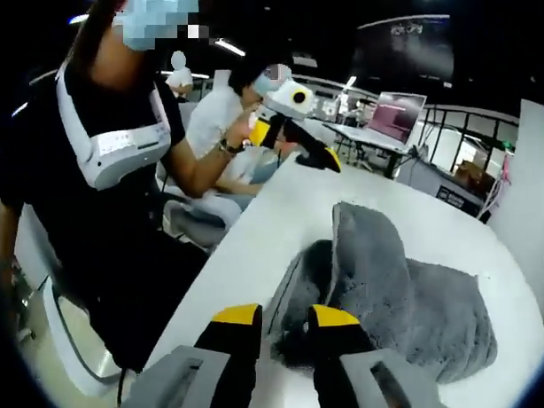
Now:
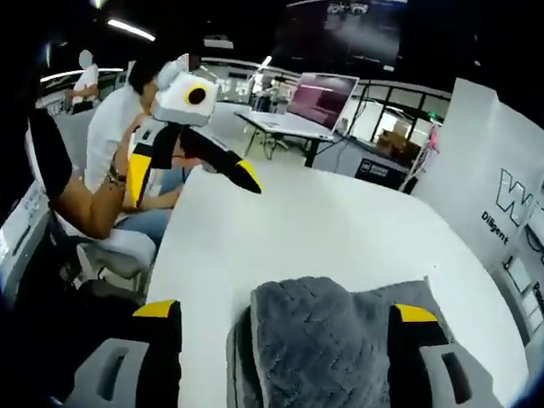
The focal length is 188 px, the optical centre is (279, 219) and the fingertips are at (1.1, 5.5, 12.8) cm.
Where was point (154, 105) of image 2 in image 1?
[267, 99]
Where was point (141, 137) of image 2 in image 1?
[260, 114]
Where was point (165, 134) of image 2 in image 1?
[274, 120]
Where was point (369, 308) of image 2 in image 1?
[414, 269]
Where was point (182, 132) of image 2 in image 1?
[286, 122]
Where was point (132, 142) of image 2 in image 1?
[253, 116]
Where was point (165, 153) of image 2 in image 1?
[273, 133]
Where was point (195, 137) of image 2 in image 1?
[294, 128]
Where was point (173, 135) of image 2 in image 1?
[279, 122]
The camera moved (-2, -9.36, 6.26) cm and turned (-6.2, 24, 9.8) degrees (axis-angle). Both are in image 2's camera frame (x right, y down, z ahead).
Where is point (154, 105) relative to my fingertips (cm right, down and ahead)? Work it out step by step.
In image 1: (267, 99)
Lens distortion: too large to triangulate
Estimated depth ≈ 15.9 cm
Right of the camera ≈ -15.4 cm
Down from the camera ≈ -14.1 cm
From the fingertips = (right, down, depth) - fingertips = (-15.4, -14.1, 15.9) - (1.1, 5.5, 12.8) = (-16.5, -19.6, 3.1) cm
Between the fingers? no
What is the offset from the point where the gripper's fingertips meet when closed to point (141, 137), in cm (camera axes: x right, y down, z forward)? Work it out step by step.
In image 1: (260, 114)
Lens distortion: large, but it mostly cancels out here
Corrected for the turn = (260, 114) rotated by (6.2, -24, -9.8) degrees = (140, 77)
Shift in y = 77 - 137 = -60 px
Pixels from centre = 77 - 219 = -142 px
Depth = (focal length · move down - pixels from centre · move ahead) / shift = (188 · (-9.36) - (-142) · 6.26) / (-60) = (-1759.68 - (-888.92)) / (-60) = -870.76 / (-60) = 14.5 cm
Right of the camera ≈ -14.8 cm
Down from the camera ≈ -8.9 cm
From the fingertips = (right, down, depth) - fingertips = (-14.8, -8.9, 14.5) - (1.1, 5.5, 12.8) = (-15.9, -14.4, 1.7) cm
Between the fingers? no
